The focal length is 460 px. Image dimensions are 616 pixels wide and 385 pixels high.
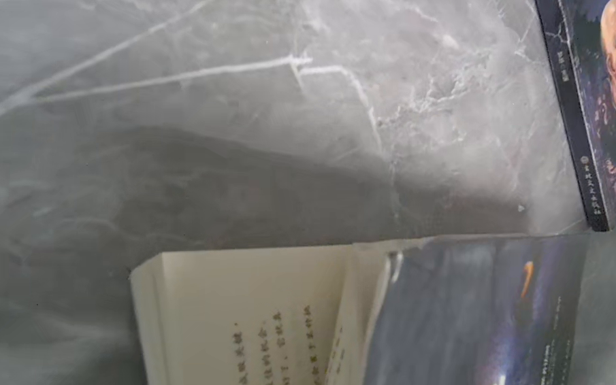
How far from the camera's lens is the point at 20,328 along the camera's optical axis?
11.5 centimetres

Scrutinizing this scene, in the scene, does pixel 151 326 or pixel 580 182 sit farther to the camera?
pixel 580 182

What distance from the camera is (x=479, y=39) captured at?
9.01 inches

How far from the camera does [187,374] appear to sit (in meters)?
0.110

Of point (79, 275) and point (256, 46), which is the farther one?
point (256, 46)

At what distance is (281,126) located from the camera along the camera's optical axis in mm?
161

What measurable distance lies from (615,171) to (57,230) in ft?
1.006

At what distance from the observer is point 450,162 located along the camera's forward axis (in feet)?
0.690

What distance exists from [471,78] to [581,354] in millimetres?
188

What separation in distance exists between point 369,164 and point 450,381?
8.7cm

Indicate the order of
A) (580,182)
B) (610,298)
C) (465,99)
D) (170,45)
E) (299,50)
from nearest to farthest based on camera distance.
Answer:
(170,45), (299,50), (465,99), (580,182), (610,298)

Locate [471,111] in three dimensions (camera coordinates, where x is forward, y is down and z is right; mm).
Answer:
(222, -36, 79)

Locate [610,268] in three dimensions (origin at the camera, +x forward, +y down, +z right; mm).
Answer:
(305, 50, 219)

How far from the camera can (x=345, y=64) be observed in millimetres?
180

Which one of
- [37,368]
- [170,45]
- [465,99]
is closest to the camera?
[37,368]

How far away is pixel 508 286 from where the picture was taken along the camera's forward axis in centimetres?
15.1

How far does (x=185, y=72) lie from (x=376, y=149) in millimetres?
75

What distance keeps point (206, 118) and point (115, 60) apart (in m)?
0.026

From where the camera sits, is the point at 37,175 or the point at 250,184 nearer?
the point at 37,175

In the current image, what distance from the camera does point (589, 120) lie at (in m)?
0.265

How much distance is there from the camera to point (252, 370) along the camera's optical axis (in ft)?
0.393

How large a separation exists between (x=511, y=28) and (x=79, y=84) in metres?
0.209

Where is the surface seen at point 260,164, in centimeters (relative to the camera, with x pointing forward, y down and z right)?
(15.5, -0.7, -1.5)
